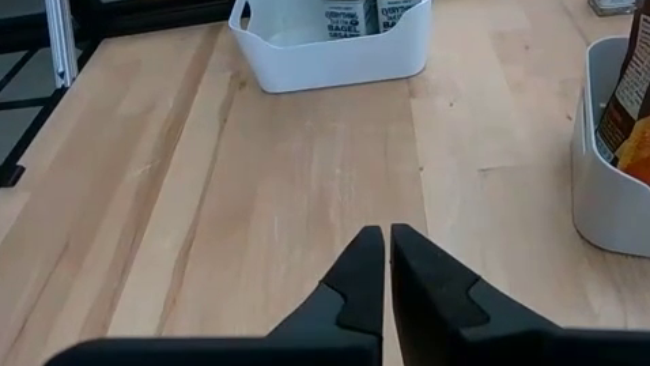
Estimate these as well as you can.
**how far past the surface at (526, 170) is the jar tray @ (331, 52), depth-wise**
86 mm

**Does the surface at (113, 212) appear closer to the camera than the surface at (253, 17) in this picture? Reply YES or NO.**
YES

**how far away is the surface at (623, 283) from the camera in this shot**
272 mm

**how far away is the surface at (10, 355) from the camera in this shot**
324 mm

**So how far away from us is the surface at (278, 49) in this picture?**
431 mm

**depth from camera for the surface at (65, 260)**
373 mm

